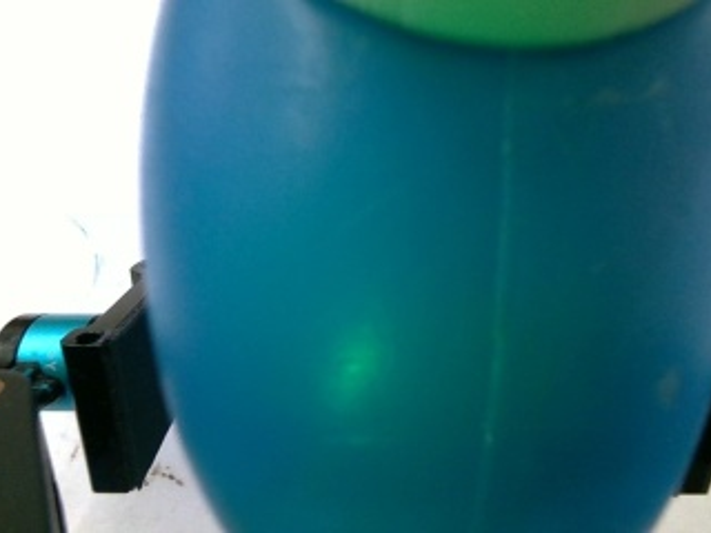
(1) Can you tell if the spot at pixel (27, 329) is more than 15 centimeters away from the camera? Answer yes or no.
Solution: no
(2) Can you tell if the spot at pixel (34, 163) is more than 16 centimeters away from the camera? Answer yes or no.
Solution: yes
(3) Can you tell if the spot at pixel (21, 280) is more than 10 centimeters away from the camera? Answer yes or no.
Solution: yes
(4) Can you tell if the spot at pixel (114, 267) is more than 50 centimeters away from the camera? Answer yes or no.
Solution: no
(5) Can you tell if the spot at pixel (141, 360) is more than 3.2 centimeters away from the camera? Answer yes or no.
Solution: yes
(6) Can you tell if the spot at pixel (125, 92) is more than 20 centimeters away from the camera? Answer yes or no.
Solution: yes
